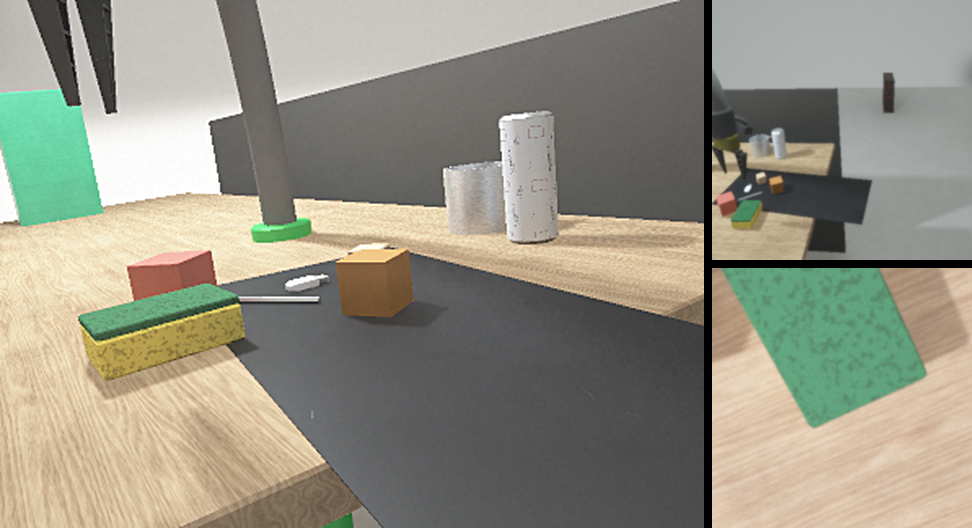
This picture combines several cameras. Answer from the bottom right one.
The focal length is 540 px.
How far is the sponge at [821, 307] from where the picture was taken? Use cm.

Around 25.1 cm.

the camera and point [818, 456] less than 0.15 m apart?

No.

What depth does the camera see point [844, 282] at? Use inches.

Around 9.7 in.

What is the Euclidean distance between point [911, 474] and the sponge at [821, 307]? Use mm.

Around 123 mm.

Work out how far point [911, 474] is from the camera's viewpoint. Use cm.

Around 32.2 cm.

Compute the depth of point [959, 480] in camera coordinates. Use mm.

Around 324 mm.

